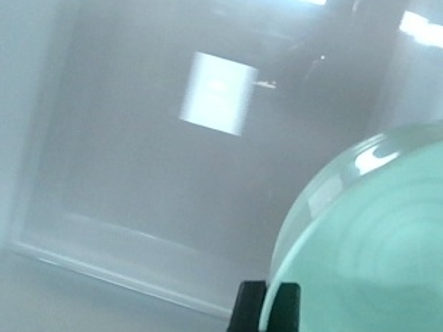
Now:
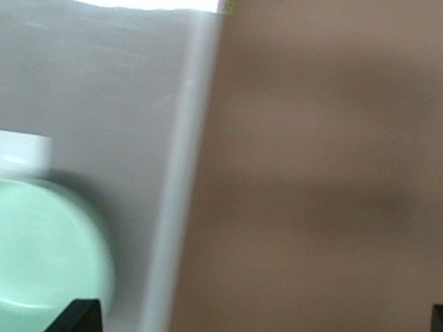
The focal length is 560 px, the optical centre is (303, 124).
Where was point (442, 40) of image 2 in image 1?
out of view
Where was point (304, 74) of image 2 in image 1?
out of view
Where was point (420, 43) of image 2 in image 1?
out of view
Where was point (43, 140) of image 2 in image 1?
[256, 69]
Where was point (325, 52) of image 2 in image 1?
out of view
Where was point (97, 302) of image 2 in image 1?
on the gripper
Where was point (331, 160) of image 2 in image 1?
out of view
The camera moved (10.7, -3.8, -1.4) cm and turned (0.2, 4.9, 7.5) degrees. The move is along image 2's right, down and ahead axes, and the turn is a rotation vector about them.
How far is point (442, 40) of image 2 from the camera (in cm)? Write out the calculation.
In image 1: out of view, so can't triangulate
Estimated depth ~ 37.7 cm
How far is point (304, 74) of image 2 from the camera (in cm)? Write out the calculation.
In image 1: out of view, so can't triangulate
Estimated depth ~ 37.2 cm
